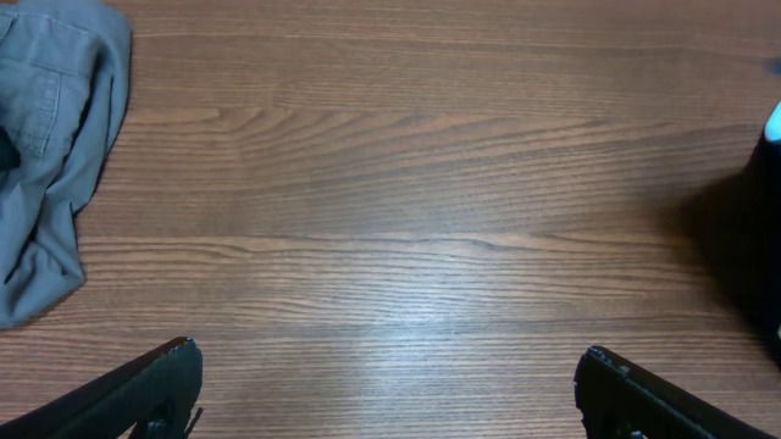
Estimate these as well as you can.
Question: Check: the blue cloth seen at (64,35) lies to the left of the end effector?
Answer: yep

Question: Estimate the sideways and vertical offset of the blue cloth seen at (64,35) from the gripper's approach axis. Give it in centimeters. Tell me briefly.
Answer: The gripper should go 25.2 centimeters left and 6.7 centimeters up.

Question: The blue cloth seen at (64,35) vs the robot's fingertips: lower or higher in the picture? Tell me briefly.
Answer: The blue cloth seen at (64,35) is higher in the picture.

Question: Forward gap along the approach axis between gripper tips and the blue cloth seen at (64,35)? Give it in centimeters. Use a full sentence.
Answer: For the fingertips to be even with the blue cloth seen at (64,35), the arm must advance 26.2 centimeters.

